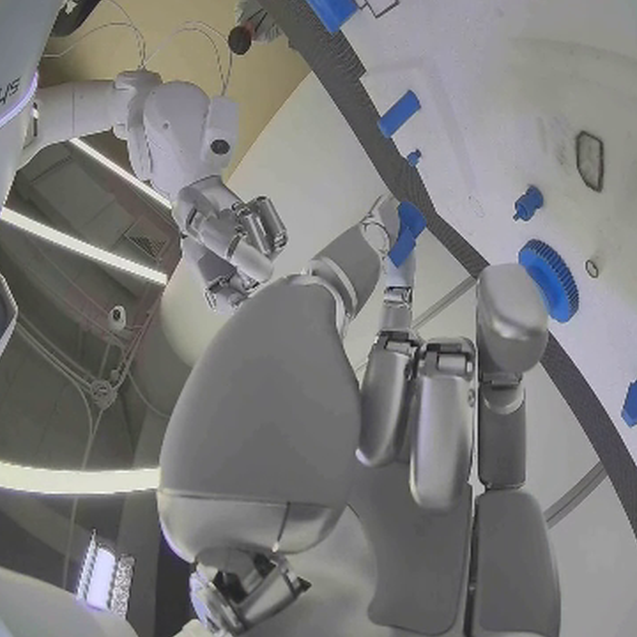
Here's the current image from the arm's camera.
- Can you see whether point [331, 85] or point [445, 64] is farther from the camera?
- Point [331, 85]
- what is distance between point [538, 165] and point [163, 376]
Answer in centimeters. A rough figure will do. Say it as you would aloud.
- Two hundred forty-one centimetres
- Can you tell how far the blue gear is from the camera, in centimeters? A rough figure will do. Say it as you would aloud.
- Twelve centimetres
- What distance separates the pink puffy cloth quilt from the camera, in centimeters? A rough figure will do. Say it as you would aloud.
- Not in the image
